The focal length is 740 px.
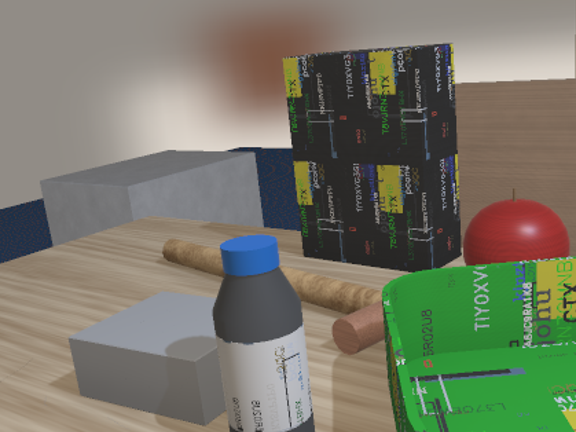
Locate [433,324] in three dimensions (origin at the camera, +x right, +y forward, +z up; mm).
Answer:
(96, 481, -72)

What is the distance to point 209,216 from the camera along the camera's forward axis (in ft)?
8.265

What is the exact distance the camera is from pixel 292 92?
0.705 meters

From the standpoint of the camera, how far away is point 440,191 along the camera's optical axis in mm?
655

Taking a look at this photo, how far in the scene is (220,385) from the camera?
0.443 meters

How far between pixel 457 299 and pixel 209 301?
0.171 m

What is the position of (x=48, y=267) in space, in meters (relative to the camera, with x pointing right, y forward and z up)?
(-0.259, 0.812, -0.057)

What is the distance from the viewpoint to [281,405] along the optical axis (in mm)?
384

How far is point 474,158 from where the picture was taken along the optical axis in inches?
41.57

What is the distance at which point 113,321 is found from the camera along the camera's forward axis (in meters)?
0.501

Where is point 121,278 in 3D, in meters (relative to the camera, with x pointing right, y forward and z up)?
(-0.166, 0.744, -0.063)

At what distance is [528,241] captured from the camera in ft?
1.761

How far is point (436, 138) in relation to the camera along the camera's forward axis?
0.641 metres
